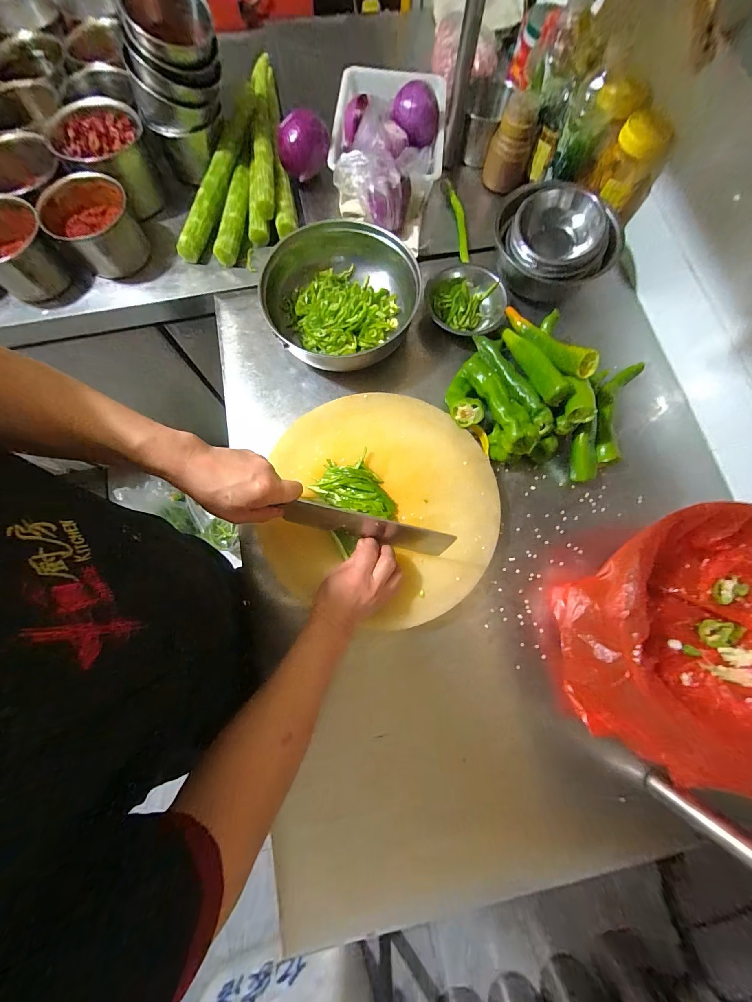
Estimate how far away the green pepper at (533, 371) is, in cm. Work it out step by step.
Edges: (503, 331), (564, 401)
Real span ~ 15.0 cm
Apparent span = sqrt((564 - 503)**2 + (401 - 331)**2) = 93 px
Focal length ~ 330 px
Depth = focal length * real span / apparent span = 330 * 15.0 / 93 = 53.2 cm
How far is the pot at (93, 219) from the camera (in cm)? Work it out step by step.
Edges: (68, 174), (120, 281)
Real span ~ 22.3 cm
Apparent span = sqrt((120 - 68)**2 + (281 - 174)**2) = 119 px
Depth = focal length * real span / apparent span = 330 * 22.3 / 119 = 61.8 cm
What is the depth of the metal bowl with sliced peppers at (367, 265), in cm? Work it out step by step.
Edges: (259, 294), (422, 294)
Real span ~ 28.5 cm
Apparent span = 422 - 259 = 163 px
Depth = focal length * real span / apparent span = 330 * 28.5 / 163 = 57.7 cm
